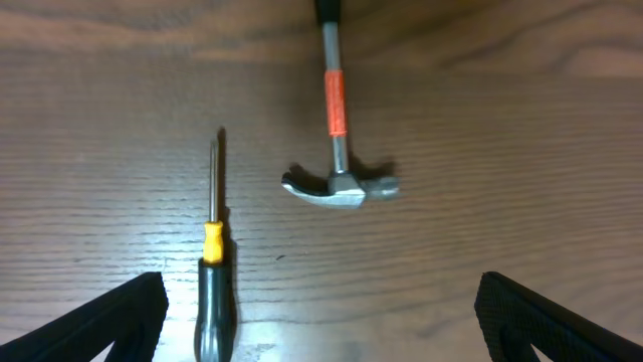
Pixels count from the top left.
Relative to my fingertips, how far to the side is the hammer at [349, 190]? Right: 1.7 cm
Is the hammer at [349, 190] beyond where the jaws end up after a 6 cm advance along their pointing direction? Yes
